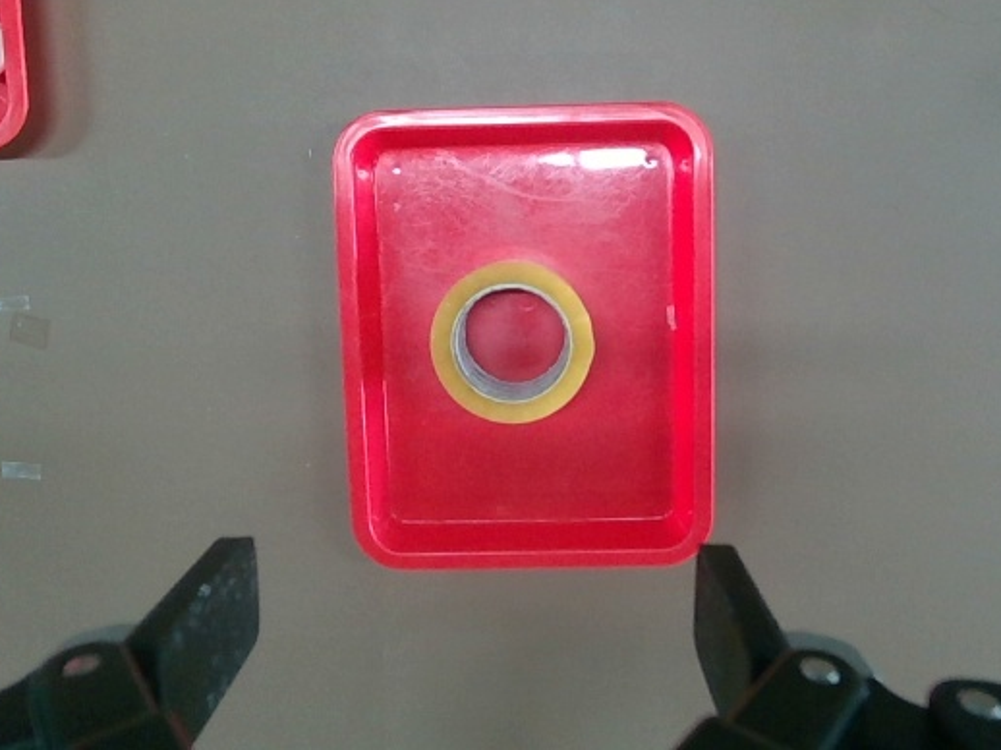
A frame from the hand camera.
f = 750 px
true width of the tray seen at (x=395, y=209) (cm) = 26.5
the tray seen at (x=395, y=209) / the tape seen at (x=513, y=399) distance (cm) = 16.5
